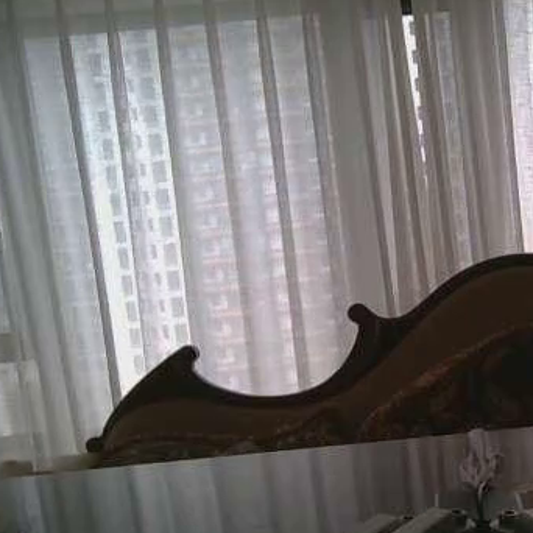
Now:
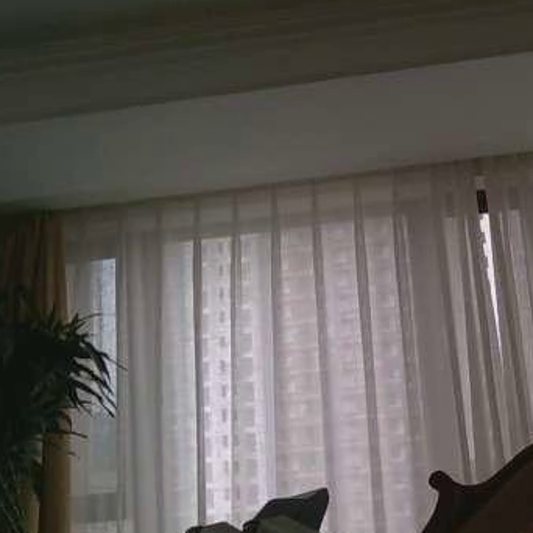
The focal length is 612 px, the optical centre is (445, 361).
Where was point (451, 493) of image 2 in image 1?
[372, 324]
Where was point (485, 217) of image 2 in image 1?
[409, 19]
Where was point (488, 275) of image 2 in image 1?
[412, 89]
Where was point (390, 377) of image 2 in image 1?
[306, 206]
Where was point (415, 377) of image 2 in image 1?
[333, 206]
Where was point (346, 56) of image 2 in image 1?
out of view
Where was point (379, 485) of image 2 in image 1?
[299, 320]
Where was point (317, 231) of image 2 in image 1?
[212, 29]
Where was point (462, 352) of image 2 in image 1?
[384, 178]
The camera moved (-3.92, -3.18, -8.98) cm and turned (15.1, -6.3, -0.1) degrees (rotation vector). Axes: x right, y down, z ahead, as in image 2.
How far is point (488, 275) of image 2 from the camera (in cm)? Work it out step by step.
In image 1: (412, 89)
Lens distortion: small
Without the rotation = (412, 89) rotated by (-15.1, 6.3, 0.1) degrees = (480, 266)
Disparity in y = 266 - 275 = -9 px, too small to triangulate
Estimated depth ≈ 274.6 cm
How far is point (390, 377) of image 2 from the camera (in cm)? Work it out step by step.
In image 1: (306, 206)
Lens distortion: small
Without the rotation = (306, 206) rotated by (-15.1, 6.3, 0.1) degrees = (379, 372)
Disparity in x = 379 - 390 = -11 px
Pixels from centre = 379 - 445 = -66 px
Depth = (focal length · move right - pixels from centre · move ahead) / disparity = (612 · (-3.92) - (-66) · (-8.98)) / (-11) = (-2399.04 - 592.68) / (-11) = -2991.72 / (-11) = 272.0 cm
